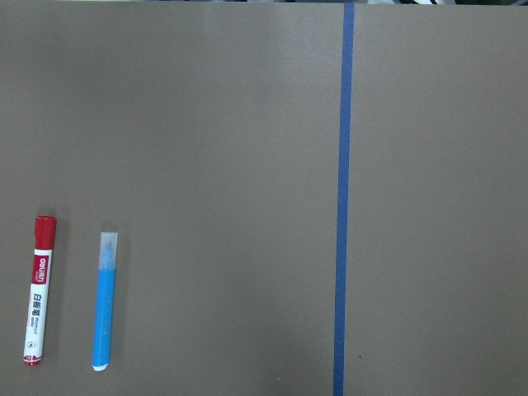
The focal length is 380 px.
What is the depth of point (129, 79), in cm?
36.8
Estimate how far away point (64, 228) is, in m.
0.371
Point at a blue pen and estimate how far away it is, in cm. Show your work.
Position in the image: (109, 238)
Endpoints: (100, 371), (109, 232)
Apparent size = sqrt((109 - 100)**2 + (371 - 232)**2) = 139 px
True size ~ 13.3 cm
Depth = focal length * true size / apparent size = 380 * 13.3 / 139 = 36.4 cm
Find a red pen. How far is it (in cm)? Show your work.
Position in the image: (44, 223)
Endpoints: (33, 365), (46, 216)
Apparent size = sqrt((46 - 33)**2 + (365 - 216)**2) = 150 px
True size ~ 14.3 cm
Depth = focal length * true size / apparent size = 380 * 14.3 / 150 = 36.2 cm
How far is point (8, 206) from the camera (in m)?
0.370
